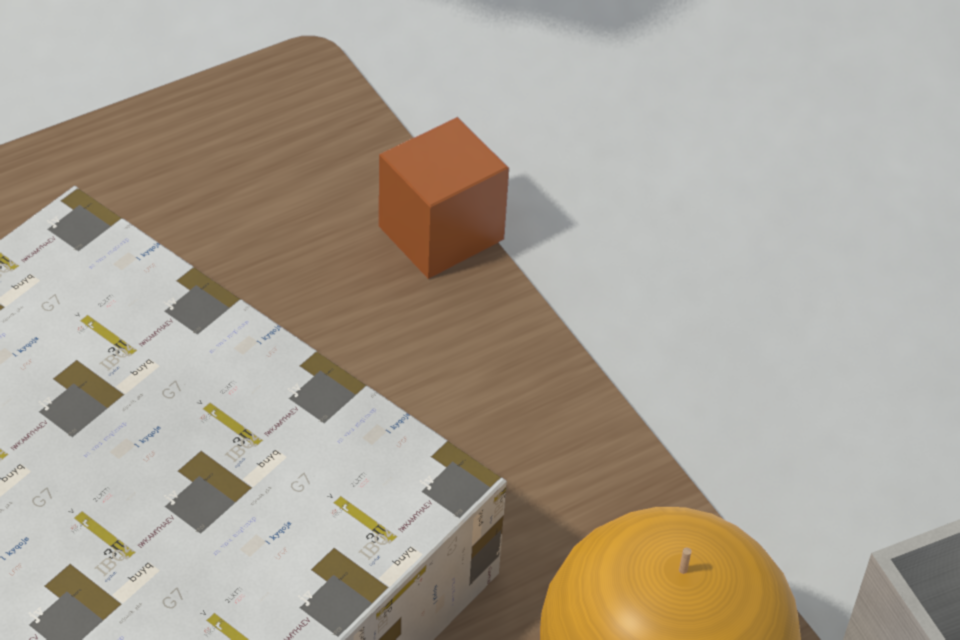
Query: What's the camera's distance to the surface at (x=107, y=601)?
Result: Approximately 25 in
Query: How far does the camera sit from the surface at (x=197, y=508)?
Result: Approximately 26 in
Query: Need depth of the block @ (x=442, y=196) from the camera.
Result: Approximately 30 in
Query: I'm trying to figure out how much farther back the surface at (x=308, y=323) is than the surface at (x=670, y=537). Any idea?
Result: Approximately 6 in
